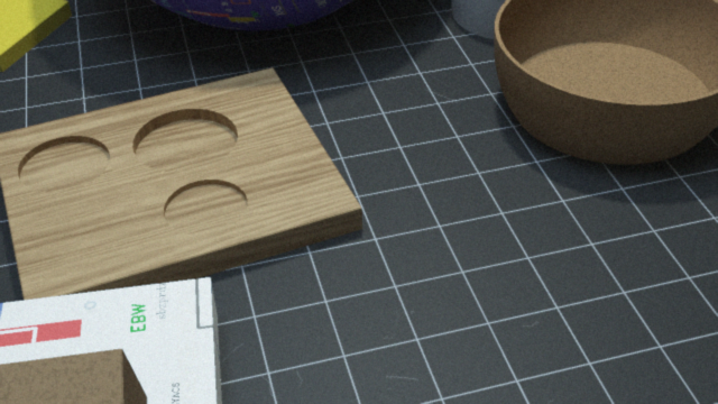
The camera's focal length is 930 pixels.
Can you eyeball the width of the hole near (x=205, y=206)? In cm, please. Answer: 4
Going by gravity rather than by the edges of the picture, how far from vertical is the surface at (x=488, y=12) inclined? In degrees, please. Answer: 2
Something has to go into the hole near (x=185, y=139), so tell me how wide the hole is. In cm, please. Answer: 5
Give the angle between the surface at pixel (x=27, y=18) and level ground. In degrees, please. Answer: 0
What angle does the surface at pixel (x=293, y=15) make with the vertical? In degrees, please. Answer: 44
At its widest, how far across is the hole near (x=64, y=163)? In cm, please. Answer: 4
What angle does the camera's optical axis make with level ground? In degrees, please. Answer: 41
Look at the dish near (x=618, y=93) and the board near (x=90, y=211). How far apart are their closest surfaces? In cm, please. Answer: 10
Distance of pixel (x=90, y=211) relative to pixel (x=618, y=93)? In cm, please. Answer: 27
